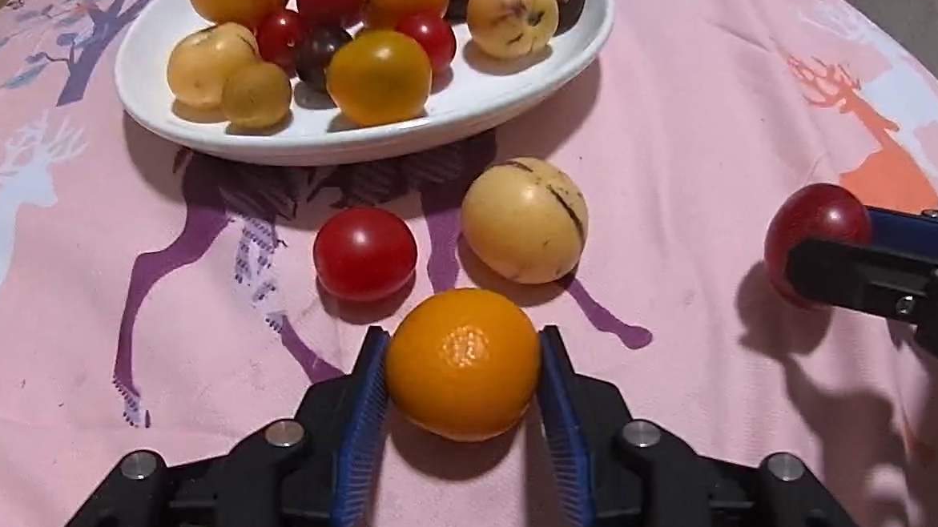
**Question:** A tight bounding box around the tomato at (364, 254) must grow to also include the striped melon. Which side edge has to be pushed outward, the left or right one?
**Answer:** right

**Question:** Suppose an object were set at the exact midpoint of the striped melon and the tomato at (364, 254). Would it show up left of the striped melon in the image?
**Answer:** yes

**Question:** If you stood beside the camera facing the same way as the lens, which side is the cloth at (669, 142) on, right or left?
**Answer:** right

